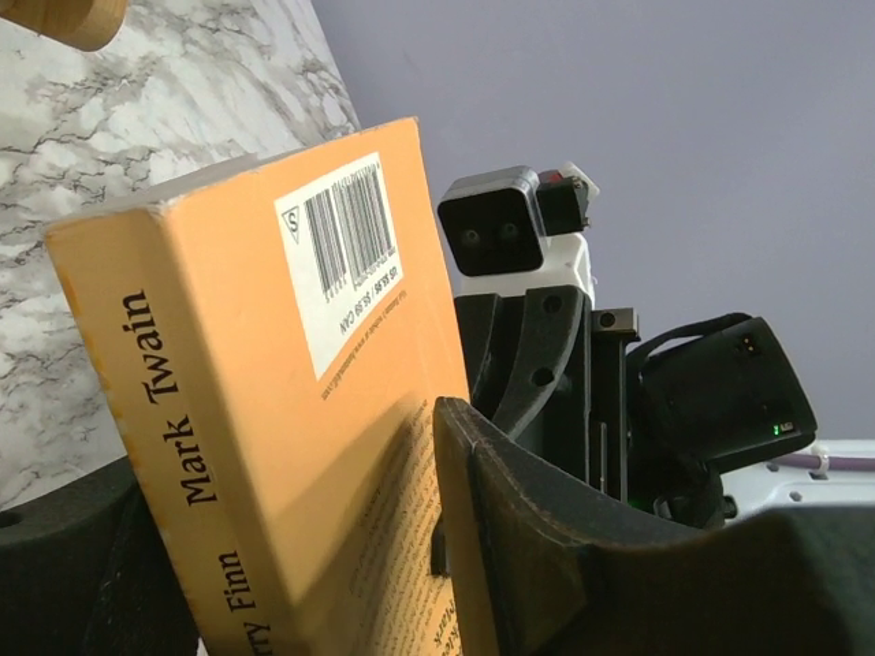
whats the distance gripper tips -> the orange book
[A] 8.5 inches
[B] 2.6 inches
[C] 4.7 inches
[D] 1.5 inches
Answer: [B]
